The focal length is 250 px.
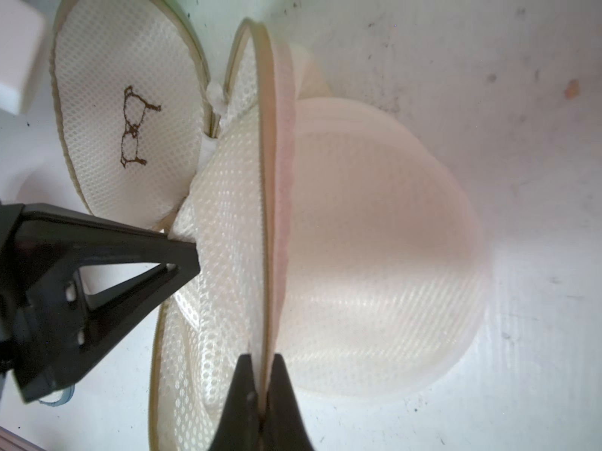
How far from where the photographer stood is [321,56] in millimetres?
131

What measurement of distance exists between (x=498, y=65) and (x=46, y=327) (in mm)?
214

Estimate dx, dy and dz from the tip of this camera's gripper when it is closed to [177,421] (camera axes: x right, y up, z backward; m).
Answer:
(-0.055, -0.049, -0.035)

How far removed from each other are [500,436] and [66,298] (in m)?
0.220

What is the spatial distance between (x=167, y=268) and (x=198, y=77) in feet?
0.353

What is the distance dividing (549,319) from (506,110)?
8.8 centimetres

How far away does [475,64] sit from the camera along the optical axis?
11.8 cm

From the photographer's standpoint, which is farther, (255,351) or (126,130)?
(126,130)

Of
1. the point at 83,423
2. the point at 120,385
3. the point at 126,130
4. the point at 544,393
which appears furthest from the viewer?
the point at 83,423

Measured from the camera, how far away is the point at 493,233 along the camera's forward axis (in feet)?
0.421

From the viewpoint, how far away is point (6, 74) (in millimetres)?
72

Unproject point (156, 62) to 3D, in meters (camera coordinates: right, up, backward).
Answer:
(-0.091, 0.096, -0.148)

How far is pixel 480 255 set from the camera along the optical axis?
0.129 meters

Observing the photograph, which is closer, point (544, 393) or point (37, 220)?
point (37, 220)

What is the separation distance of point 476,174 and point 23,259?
0.624 feet

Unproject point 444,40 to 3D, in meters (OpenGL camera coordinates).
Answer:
(0.061, 0.075, -0.119)

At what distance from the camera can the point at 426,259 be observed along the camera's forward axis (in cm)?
13.0

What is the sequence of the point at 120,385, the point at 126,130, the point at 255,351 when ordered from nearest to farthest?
the point at 255,351 → the point at 126,130 → the point at 120,385

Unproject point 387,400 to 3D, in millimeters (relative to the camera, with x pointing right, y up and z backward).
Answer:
(49, -95, -156)

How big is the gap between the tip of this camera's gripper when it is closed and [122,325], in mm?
81

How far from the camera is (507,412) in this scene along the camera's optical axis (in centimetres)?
14.2

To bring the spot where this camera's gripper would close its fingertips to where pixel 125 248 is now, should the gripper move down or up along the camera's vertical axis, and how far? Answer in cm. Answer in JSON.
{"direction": "up", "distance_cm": 4.0}

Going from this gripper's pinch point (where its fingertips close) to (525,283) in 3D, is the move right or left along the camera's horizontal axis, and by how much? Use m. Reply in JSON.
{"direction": "right", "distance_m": 0.112}

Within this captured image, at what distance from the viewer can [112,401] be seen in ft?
0.825

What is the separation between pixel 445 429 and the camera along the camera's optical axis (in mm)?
153

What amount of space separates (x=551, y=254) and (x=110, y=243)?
19.6 cm
